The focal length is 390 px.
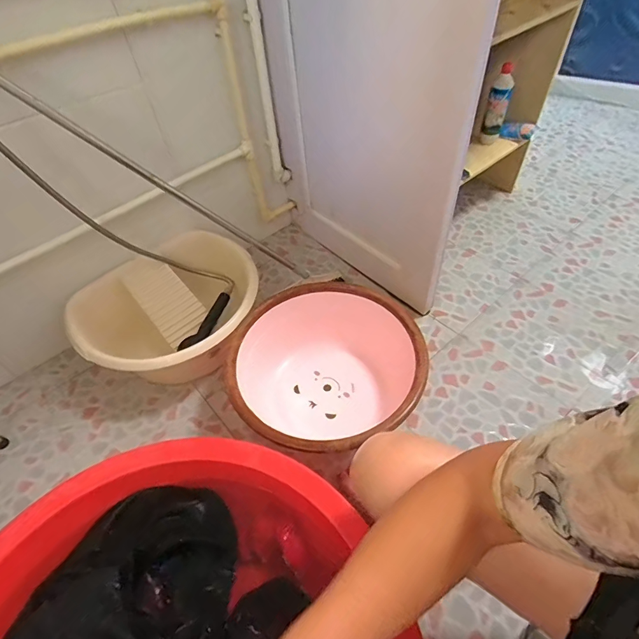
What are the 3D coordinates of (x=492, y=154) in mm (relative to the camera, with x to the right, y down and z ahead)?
(569, -542, 1270)

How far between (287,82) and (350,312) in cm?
60.0

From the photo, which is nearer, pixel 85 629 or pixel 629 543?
pixel 629 543

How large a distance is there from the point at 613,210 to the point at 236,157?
4.169 feet

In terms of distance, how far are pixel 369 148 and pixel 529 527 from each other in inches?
36.62

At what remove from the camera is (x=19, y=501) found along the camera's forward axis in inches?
31.41

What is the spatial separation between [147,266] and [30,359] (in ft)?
1.340

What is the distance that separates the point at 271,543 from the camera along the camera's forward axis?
660 mm

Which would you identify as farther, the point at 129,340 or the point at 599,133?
the point at 599,133

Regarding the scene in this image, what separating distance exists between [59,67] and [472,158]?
1147mm

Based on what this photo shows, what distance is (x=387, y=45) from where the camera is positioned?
753mm

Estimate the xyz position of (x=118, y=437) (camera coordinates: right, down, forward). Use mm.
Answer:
(-455, 267, 875)

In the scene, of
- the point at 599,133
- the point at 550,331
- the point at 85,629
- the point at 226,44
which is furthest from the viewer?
the point at 599,133

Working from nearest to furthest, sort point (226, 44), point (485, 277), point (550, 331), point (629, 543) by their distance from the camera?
point (629, 543) → point (226, 44) → point (550, 331) → point (485, 277)

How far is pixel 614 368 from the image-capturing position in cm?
91.9

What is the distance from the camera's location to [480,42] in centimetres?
60.0

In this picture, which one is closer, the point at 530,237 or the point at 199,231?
the point at 199,231

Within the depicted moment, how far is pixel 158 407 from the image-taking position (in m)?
0.918

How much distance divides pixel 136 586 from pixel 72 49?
0.939m

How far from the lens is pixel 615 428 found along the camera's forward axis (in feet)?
0.701

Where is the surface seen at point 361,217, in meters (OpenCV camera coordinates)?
(0.125, -0.307, 1.166)

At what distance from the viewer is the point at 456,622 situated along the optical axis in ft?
2.052

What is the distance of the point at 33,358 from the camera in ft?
3.437
